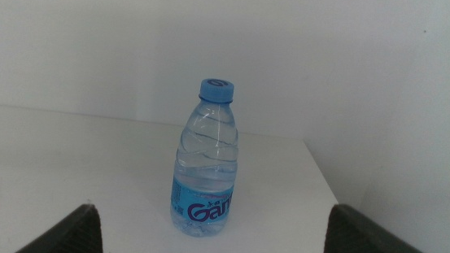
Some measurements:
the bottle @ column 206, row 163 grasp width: 62 millimeters
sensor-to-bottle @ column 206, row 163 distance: 354 millimeters
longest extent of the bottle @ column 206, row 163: 164 millimeters
